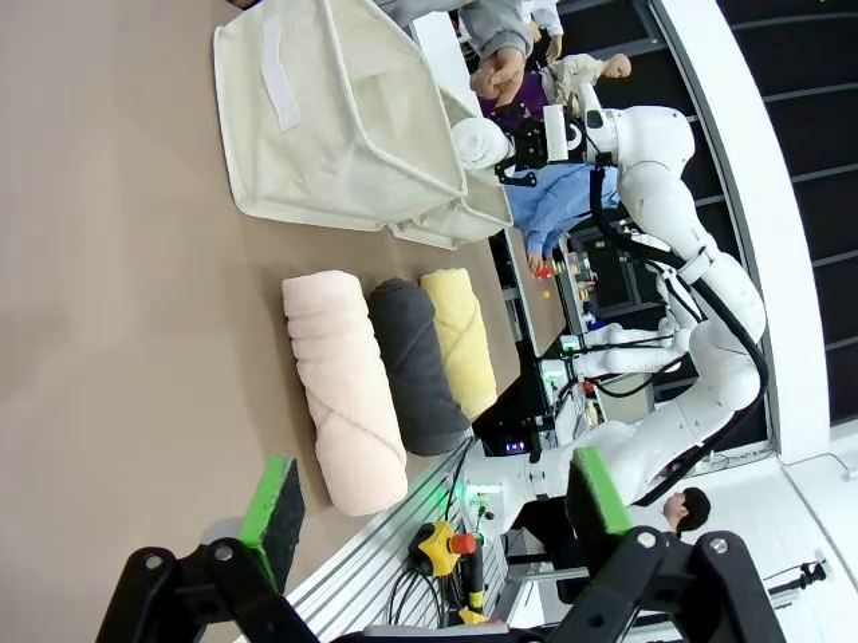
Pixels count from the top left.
Question: Is the pink towel at (341,369) narrower than a width of 40 millimetres?
Answer: Nope.

Question: the spot where the dark grey towel at (433,422) is: what camera-relative move (left/right, up/down, forward/back) gets the pink towel at (341,369) there? Give it in millimeters.
Answer: Right by 79 millimetres; down by 72 millimetres; forward by 138 millimetres.

